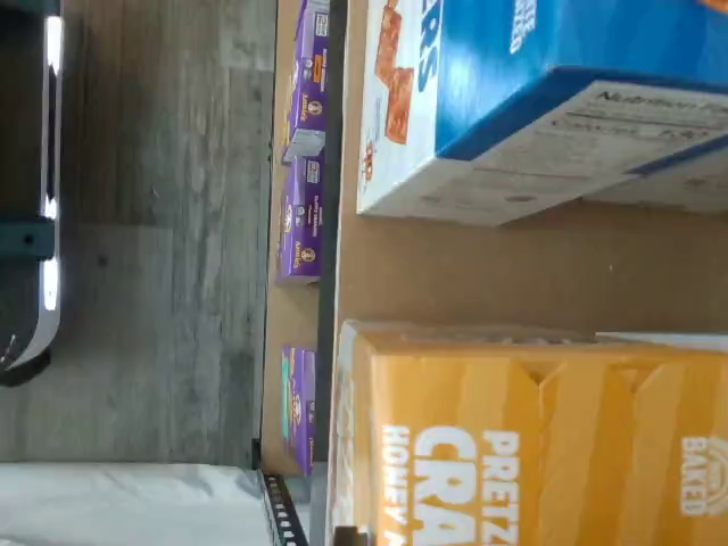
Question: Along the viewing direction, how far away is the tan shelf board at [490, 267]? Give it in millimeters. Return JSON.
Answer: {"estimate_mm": 350}

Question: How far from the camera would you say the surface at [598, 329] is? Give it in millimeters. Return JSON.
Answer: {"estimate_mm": 362}

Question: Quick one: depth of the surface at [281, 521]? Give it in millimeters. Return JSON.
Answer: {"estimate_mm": 738}

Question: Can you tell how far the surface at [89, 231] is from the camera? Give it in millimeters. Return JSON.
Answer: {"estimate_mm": 998}

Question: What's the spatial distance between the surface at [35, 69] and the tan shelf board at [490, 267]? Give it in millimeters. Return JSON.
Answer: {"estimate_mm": 553}

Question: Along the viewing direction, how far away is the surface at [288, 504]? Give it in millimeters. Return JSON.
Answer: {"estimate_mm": 817}

